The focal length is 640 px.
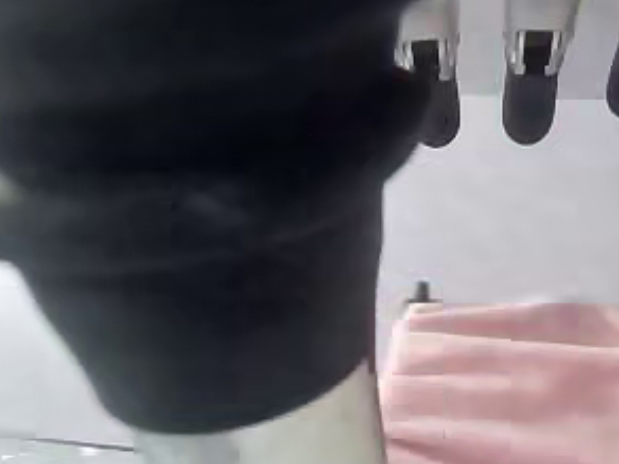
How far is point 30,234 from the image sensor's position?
5.3 centimetres

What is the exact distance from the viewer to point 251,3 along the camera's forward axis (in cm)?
4.8

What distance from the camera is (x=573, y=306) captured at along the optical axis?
0.840 metres

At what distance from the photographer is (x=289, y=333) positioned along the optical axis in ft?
0.181

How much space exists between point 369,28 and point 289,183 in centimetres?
1.4

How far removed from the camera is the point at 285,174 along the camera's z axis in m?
0.052

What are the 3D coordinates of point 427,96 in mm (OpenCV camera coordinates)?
(12, -13, 63)

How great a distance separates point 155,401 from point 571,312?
860mm

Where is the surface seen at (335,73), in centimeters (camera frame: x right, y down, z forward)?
(0.2, -1.3, 5.3)

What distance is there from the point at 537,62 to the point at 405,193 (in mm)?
1142

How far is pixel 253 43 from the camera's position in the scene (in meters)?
0.049

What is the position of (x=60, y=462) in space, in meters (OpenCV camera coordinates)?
(-0.286, 0.271, 0.789)

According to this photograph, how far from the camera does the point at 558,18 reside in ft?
0.437

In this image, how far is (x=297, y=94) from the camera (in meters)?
0.052

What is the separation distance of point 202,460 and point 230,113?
0.103 feet

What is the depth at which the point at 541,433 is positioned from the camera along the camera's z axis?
671 millimetres
